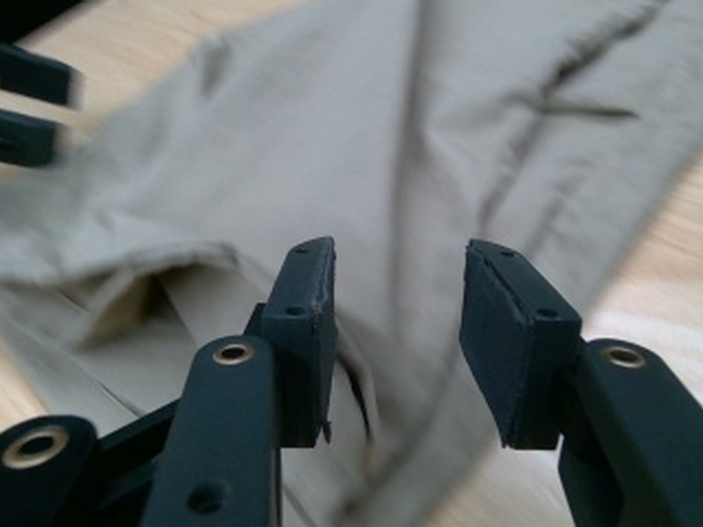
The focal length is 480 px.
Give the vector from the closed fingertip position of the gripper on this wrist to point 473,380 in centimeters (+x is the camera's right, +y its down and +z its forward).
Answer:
(2.7, 3.0, 3.5)

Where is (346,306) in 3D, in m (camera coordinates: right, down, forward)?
(-0.002, 0.015, 0.170)

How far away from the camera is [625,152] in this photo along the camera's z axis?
0.20 metres

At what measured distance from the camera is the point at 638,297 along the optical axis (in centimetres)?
15.6

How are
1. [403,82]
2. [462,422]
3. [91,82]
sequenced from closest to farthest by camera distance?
[462,422] < [403,82] < [91,82]

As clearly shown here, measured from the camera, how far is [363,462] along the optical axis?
5.11 inches

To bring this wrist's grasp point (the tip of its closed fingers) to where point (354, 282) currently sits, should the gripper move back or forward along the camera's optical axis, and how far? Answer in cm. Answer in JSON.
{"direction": "forward", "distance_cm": 6.4}

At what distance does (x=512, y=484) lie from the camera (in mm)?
132

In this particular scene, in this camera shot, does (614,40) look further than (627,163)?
Yes

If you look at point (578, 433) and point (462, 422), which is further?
point (462, 422)

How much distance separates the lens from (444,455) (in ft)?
0.46

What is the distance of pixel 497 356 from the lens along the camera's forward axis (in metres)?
0.08

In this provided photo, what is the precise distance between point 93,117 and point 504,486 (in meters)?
0.34

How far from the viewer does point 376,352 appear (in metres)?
0.16

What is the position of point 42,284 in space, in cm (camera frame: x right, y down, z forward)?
(-13.0, 0.9, 20.2)

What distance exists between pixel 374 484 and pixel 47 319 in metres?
0.16

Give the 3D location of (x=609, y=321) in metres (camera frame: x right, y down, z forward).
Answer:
(0.084, 0.019, 0.153)

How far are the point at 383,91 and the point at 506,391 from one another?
7.28 inches

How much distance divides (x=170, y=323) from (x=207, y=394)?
14.4 cm

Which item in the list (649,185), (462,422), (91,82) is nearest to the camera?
(462,422)

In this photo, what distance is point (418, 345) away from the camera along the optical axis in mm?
162

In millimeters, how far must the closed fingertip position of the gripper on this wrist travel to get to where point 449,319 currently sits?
60

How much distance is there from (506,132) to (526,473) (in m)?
0.14

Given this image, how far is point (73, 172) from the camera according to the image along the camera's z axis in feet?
0.89

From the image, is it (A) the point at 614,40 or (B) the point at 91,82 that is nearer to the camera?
(A) the point at 614,40

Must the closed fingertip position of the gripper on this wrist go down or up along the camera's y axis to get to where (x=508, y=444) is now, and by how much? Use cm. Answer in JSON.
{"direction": "down", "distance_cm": 2.4}

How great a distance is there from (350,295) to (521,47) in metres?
0.17
